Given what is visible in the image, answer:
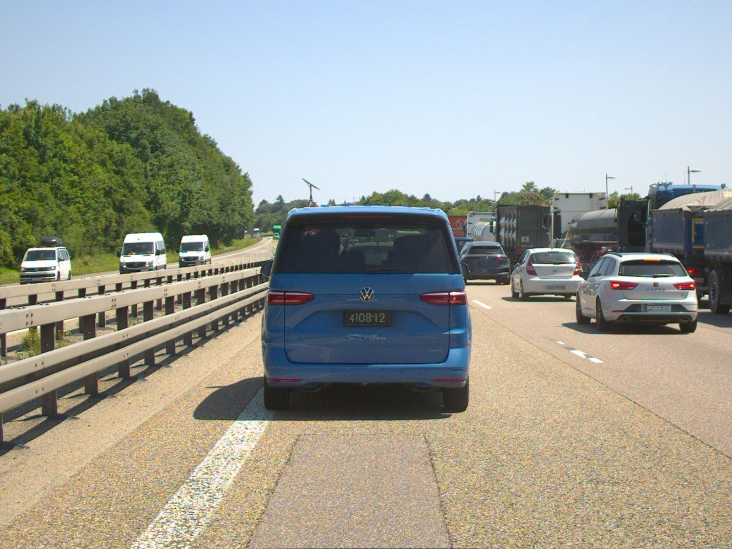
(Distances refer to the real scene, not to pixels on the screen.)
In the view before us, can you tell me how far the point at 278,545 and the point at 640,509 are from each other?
2.34 meters

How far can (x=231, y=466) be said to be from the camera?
1083cm

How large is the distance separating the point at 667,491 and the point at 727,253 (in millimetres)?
26541

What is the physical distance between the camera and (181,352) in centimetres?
2163

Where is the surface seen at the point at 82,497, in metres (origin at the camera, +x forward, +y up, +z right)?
(9.45, -1.33, -1.71)

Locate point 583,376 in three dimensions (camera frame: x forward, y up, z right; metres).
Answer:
(18.34, -1.18, 2.55)

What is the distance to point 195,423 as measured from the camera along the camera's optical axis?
43.7 ft

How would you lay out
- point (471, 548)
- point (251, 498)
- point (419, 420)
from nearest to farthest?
1. point (471, 548)
2. point (251, 498)
3. point (419, 420)

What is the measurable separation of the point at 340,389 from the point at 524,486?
4457mm

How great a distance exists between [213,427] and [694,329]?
1754 centimetres

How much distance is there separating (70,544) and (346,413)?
6348 mm

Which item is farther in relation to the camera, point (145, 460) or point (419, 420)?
point (419, 420)

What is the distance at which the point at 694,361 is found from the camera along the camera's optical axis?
2061 cm

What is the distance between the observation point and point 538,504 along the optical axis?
9264 mm

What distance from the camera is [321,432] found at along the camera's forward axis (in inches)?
502

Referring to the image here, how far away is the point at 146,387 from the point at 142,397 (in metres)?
1.14

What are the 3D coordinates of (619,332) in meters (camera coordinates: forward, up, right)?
(27.50, -1.01, 4.44)

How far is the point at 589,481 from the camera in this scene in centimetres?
1018

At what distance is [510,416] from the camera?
45.9 feet

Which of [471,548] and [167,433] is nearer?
[471,548]

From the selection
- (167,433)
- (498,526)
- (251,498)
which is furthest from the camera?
(167,433)

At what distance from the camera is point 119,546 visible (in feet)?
26.1

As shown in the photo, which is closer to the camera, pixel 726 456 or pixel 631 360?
pixel 726 456
